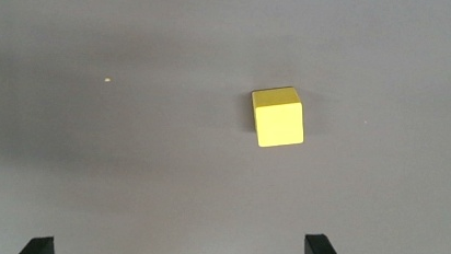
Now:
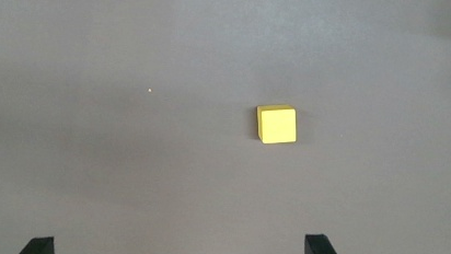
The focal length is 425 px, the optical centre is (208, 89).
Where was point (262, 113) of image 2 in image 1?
[258, 107]
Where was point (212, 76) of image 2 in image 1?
[189, 55]
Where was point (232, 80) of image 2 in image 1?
[216, 59]
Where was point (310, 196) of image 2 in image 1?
[323, 193]
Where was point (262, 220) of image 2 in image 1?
[263, 221]
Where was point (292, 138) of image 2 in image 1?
[298, 138]
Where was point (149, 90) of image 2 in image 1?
[106, 78]
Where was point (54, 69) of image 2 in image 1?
out of view
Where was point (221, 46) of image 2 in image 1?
[198, 14]
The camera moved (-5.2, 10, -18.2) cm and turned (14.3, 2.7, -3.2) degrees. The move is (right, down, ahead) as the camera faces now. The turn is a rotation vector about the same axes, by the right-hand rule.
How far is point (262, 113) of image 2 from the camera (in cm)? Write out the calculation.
Same point in image 1: (258, 107)
Lens distortion: small
Without the rotation = (258, 107) rotated by (-14.3, -2.7, 3.2) degrees = (235, 219)
Disparity in y = 219 - 113 = 106 px
Pixels from centre = 219 - 89 = 130 px
Depth = (focal length * move down - pixels from centre * move ahead) / disparity = (425 * 10 - 130 * (-18.2)) / 106 = (4250 - (-2366)) / 106 = 6616 / 106 = 62.4 cm
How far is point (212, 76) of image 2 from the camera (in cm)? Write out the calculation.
Same point in image 1: (189, 55)
Lens distortion: small
Without the rotation = (189, 55) rotated by (-14.3, -2.7, 3.2) degrees = (167, 160)
Disparity in y = 160 - 76 = 84 px
Pixels from centre = 160 - 89 = 71 px
Depth = (focal length * move down - pixels from centre * move ahead) / disparity = (425 * 10 - 71 * (-18.2)) / 84 = (4250 - (-1292.2)) / 84 = 5542.2 / 84 = 66.0 cm
